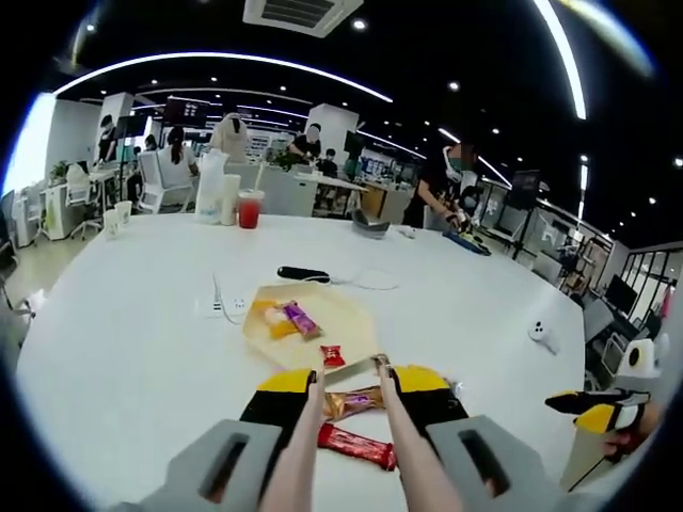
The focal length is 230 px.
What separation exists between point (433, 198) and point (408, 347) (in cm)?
129.4

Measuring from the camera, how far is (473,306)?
0.574 meters

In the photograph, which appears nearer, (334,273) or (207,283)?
(207,283)

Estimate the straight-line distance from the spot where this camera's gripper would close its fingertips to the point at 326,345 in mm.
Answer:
222

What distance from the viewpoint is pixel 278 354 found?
0.288 meters

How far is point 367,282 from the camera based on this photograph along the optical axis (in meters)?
0.567

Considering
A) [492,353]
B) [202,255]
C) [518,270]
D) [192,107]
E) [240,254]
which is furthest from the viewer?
[192,107]

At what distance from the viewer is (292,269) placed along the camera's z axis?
503 mm

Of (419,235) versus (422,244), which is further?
(419,235)

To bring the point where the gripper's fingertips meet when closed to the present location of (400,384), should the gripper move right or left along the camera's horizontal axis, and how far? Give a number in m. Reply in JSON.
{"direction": "right", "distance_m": 0.024}

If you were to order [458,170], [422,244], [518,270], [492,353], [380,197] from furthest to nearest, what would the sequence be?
[380,197], [458,170], [518,270], [422,244], [492,353]

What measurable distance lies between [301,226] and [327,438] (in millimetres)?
757

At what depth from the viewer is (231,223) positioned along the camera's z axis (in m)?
0.689

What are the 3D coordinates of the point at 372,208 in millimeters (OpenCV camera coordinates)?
(527, -1195, 4701)

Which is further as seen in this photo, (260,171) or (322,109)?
(322,109)

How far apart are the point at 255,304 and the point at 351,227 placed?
0.724 meters

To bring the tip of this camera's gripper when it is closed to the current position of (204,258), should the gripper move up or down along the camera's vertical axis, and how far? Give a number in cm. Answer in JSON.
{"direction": "up", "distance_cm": 6.4}

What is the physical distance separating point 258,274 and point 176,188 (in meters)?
1.642

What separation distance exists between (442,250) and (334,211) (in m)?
3.483

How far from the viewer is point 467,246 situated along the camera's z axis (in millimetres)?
1254

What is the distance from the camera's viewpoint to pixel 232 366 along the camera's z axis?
0.824ft

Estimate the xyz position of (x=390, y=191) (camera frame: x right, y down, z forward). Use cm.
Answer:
(87.5, -153.1, 450.2)

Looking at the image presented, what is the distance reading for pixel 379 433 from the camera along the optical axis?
214 millimetres

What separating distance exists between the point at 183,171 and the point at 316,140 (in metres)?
2.677

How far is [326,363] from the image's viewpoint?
0.287m

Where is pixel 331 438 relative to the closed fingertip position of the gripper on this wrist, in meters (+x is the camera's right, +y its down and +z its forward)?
(-0.016, 0.138, 0.065)

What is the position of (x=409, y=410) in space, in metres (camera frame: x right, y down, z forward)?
(0.022, 0.052, 0.067)
